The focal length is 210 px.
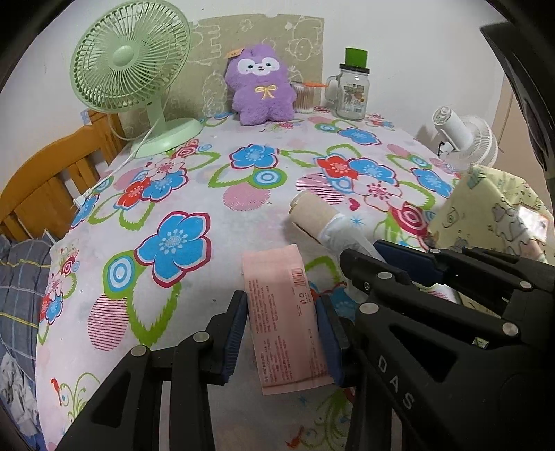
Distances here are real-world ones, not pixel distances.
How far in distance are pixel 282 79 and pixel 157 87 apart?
0.259 meters

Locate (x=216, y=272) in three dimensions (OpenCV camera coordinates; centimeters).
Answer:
(-5.3, 2.5, 17.2)

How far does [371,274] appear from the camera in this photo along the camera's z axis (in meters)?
0.101

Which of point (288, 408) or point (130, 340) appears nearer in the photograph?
point (288, 408)

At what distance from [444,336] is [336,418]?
0.100 m

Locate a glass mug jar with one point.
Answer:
[350, 90]

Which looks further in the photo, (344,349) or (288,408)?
(288,408)

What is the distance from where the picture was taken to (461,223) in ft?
0.431

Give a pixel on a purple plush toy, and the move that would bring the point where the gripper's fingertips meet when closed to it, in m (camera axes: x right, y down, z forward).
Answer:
(259, 90), offset (-0.041, -0.341, 0.220)

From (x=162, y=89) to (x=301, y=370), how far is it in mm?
417

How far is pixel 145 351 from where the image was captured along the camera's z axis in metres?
0.062

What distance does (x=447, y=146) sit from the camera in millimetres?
518

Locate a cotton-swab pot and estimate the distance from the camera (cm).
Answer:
[304, 99], 42.6 cm

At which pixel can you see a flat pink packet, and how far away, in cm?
(283, 317), 11.3 cm

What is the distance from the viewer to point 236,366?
0.124 metres

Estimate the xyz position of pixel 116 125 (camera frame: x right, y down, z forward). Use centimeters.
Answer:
(-42.2, -30.2, 36.6)

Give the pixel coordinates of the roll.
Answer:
(321, 222)

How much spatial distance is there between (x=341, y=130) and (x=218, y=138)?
0.799ft

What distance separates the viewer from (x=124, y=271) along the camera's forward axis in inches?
6.72

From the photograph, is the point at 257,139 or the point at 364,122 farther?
the point at 364,122

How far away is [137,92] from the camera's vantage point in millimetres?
221

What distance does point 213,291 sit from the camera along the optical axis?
0.529 feet

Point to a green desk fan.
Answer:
(135,76)
